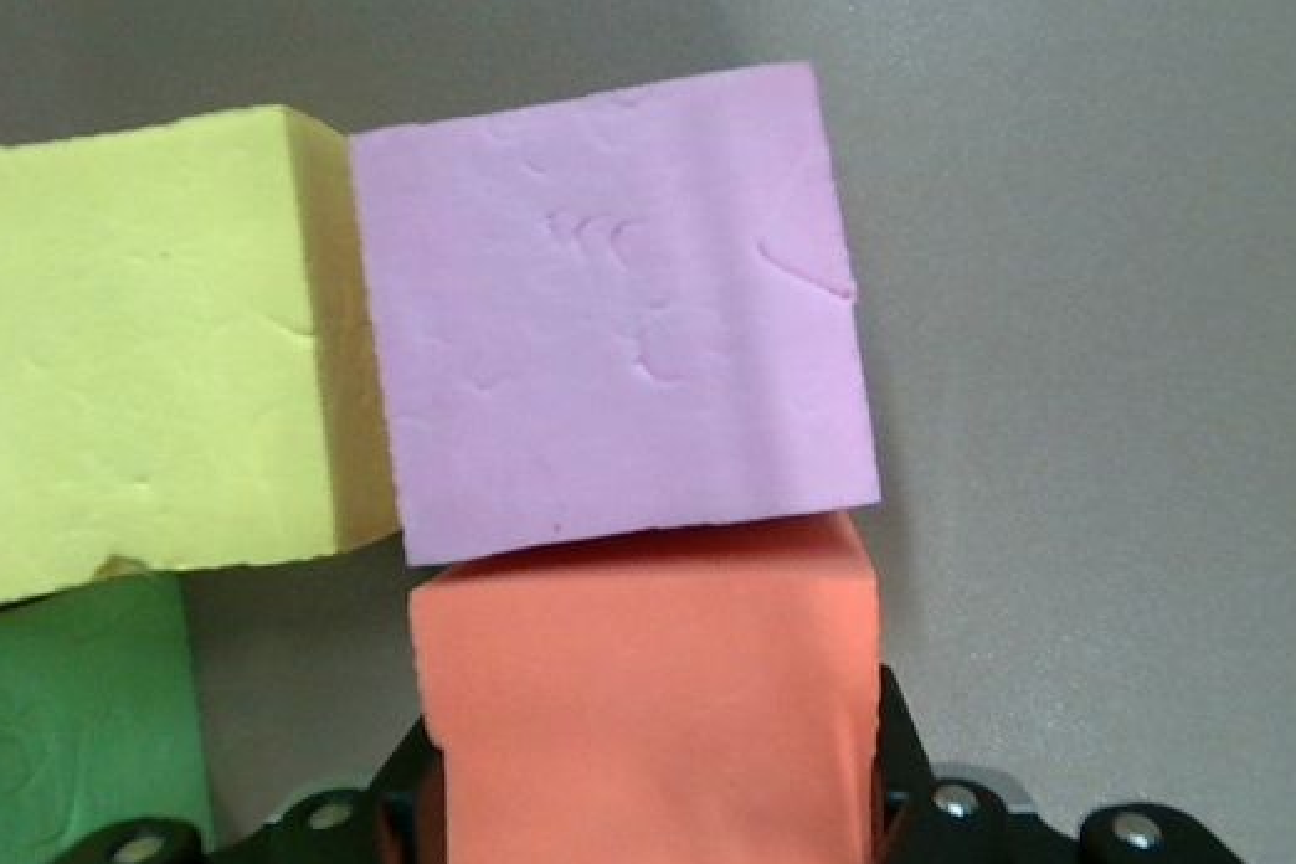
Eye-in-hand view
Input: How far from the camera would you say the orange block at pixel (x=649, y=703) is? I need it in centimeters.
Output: 12.1
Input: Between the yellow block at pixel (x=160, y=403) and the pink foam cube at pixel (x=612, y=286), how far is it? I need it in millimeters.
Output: 63
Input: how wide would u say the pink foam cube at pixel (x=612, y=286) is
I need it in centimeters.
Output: 6.4
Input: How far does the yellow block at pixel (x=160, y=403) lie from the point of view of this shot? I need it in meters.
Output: 0.128
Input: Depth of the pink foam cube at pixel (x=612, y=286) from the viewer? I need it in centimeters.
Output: 12.8
